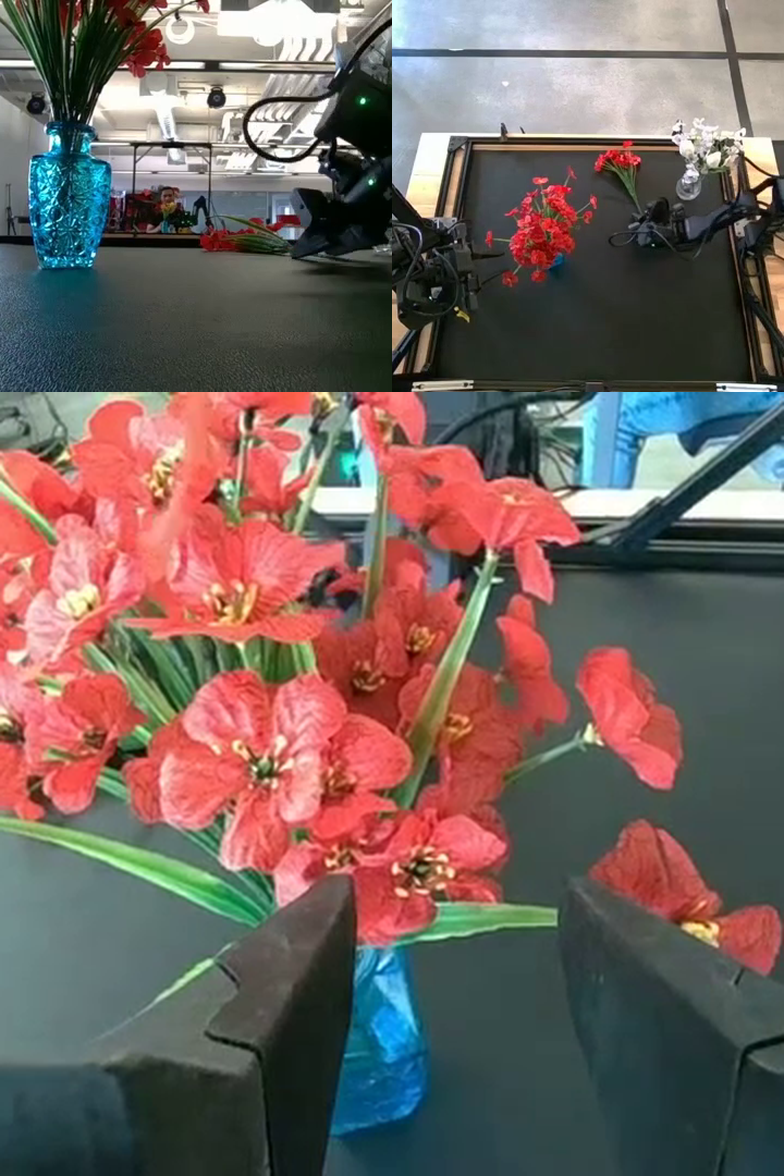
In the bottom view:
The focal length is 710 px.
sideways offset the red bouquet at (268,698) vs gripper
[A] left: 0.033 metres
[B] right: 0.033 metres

[A] left: 0.033 metres

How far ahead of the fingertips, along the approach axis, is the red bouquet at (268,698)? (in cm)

2.1 centimetres

